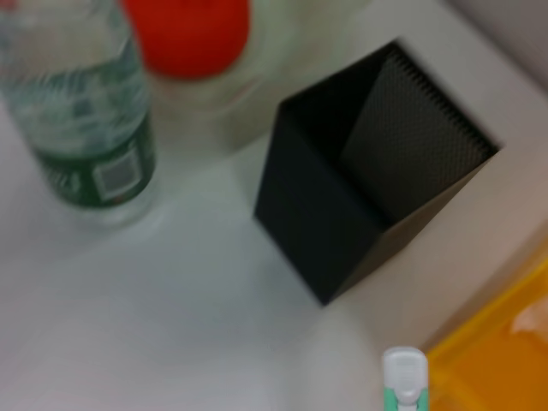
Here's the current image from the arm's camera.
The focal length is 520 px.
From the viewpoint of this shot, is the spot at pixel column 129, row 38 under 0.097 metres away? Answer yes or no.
no
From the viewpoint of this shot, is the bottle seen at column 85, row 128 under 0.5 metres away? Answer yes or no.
yes
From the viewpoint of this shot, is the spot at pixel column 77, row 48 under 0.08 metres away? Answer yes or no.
no
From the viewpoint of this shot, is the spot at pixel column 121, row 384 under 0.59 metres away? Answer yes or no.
yes
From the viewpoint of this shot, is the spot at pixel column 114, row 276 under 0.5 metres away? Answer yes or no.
yes
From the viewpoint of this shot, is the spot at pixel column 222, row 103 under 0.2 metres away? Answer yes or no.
no
